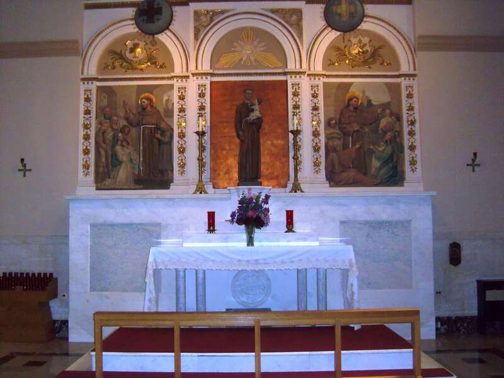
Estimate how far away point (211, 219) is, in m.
6.95
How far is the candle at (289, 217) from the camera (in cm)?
700.9
